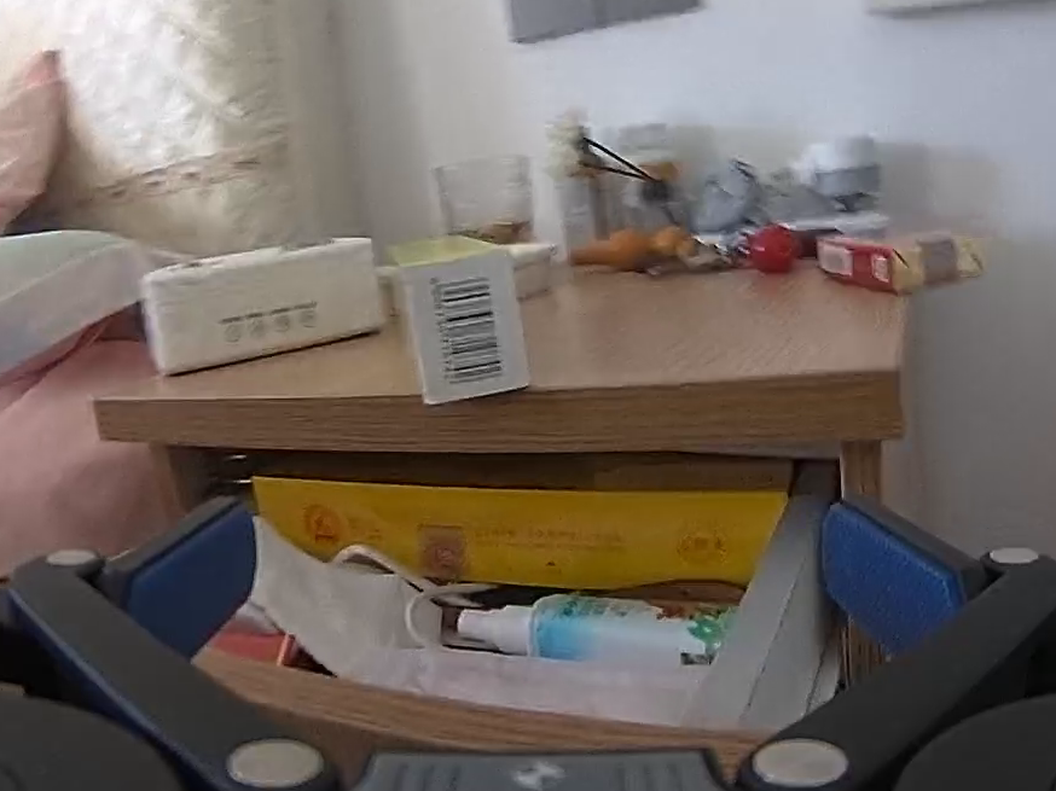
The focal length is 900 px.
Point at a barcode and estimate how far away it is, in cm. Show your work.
Pixel: (462, 303)
Edges: (460, 280), (474, 382)
Apparent size = √((474 - 460)² + (382 - 280)²) = 103 px
Physical size ≈ 3.7 cm
Depth = focal length · physical size / apparent size = 900 · 3.7 / 103 = 32.3 cm
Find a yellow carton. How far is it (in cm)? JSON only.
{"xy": [448, 533], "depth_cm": 42.1}
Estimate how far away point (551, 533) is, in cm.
40.4
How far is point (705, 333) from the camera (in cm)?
38.3
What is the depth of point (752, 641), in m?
0.26
